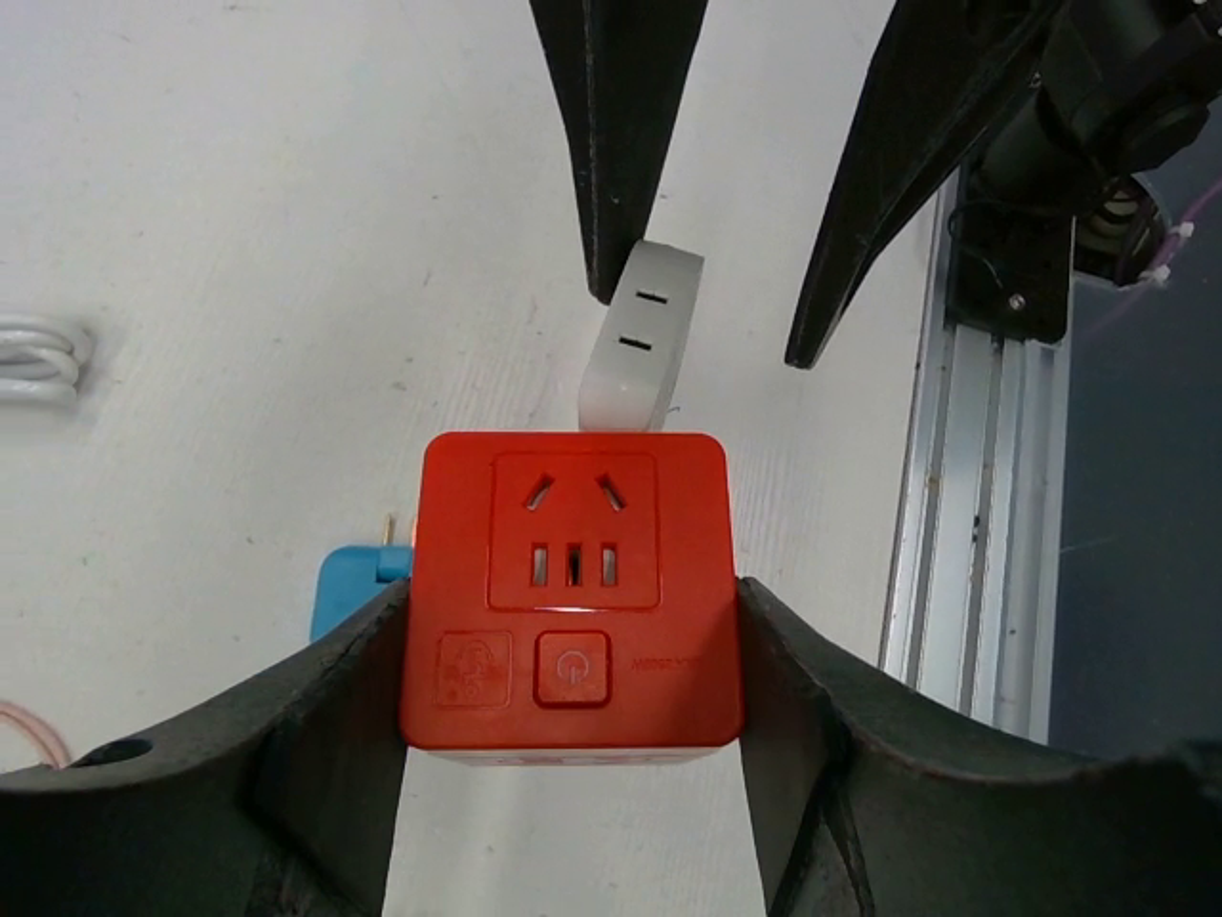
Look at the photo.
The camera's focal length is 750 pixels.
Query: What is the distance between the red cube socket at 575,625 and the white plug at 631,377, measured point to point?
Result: Roughly 0.053 meters.
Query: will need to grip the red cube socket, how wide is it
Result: 0.058 meters or so.
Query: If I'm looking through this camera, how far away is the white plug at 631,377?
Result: It's about 0.156 meters away.
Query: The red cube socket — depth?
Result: 0.132 meters, roughly.
